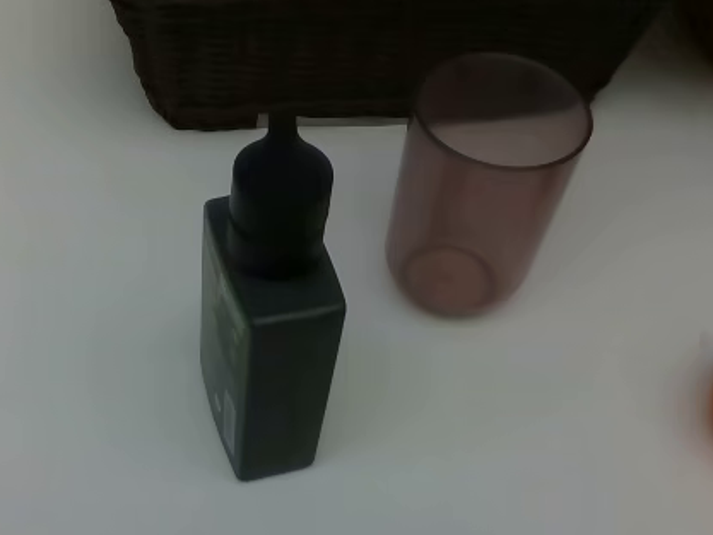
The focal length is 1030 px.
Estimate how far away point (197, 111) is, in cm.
51.4
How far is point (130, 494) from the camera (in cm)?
40.6
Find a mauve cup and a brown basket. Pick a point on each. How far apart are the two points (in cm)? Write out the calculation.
Mauve cup: pixel (498, 134), depth ~ 41.4 cm
Brown basket: pixel (243, 31), depth ~ 46.5 cm
Gap across the image ~ 11.6 cm
Depth gap = 46.5 - 41.4 = 5.1 cm
Straight-line distance = sqrt(gap across the image**2 + depth gap**2) = sqrt(11.6**2 + 5.1**2) = 12.7 cm
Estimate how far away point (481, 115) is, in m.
0.414
